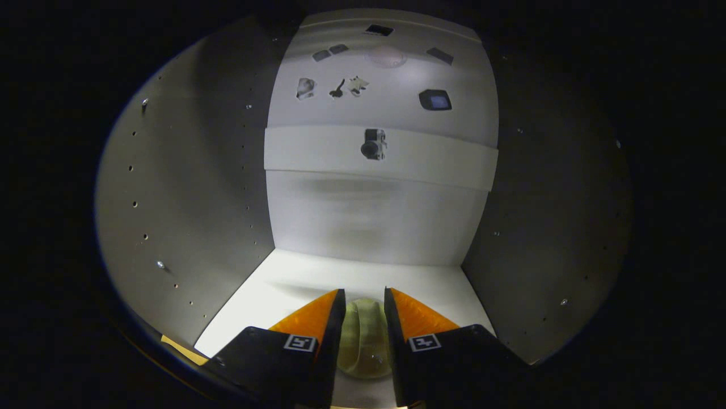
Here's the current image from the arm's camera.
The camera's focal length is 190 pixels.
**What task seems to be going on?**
Gripping or handling an object

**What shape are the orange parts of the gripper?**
The orange parts look roughly triangular.

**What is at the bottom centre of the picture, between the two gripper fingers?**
It is a rounded, yellowish-green object that looks shiny.

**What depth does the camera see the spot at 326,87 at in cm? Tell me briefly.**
Approximately 19.8 centimetres.

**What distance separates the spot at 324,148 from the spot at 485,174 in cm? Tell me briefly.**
Close to 22.8 centimetres.

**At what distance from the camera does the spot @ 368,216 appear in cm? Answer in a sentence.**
I'd say 26.3 centimetres.

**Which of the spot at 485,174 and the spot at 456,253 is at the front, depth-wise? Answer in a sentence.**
It's the spot at 485,174.

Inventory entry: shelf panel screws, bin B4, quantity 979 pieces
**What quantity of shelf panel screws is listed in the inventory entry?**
The entry lists 979 pieces.

